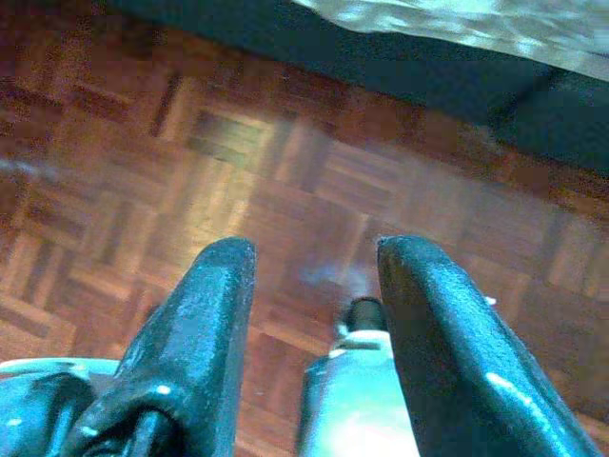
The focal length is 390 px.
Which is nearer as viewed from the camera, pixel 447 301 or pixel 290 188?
pixel 447 301

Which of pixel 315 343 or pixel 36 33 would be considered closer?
pixel 315 343

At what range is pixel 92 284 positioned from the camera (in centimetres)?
71.9

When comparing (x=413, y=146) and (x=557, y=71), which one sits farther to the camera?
(x=413, y=146)

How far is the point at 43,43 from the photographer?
2.599 ft

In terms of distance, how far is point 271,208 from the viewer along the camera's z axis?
0.685 m

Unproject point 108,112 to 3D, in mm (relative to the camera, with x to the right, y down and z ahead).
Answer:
(-376, -216, 730)

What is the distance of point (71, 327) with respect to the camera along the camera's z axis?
0.723 metres

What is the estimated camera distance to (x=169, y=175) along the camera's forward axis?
705 mm

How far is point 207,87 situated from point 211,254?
2.271 ft

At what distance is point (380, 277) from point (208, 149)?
649 millimetres

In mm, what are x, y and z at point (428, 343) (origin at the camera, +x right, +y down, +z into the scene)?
(22, 21, 67)

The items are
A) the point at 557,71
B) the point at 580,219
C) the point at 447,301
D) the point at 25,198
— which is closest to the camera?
the point at 447,301

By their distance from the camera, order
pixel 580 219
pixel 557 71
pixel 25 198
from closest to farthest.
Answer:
pixel 557 71, pixel 580 219, pixel 25 198

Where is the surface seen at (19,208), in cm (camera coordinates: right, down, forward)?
(-55.6, -3.4, 74.2)

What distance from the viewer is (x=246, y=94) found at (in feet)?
2.265

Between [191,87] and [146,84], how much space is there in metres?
0.093

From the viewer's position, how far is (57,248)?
28.67 inches

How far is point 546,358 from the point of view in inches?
24.94

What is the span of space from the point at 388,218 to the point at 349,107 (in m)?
0.207

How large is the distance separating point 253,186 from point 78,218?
1.134 ft

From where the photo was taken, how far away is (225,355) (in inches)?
2.29

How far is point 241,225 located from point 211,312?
25.02 inches
